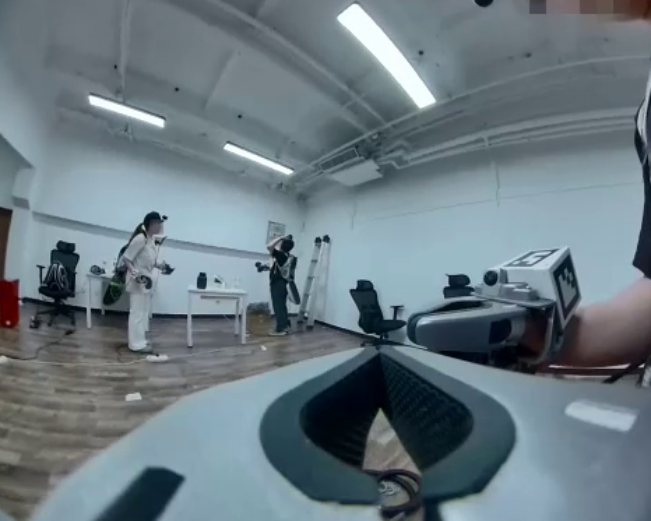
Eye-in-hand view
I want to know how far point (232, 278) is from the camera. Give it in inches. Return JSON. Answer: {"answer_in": 186.9}
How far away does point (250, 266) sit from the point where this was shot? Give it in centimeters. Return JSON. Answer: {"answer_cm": 500.2}
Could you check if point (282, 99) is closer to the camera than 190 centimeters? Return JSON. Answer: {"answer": false}
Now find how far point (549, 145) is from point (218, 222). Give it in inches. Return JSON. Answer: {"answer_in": 234.7}
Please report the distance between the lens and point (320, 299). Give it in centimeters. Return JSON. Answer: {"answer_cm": 481.9}
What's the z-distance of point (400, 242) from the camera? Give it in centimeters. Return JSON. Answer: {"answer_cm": 328.6}
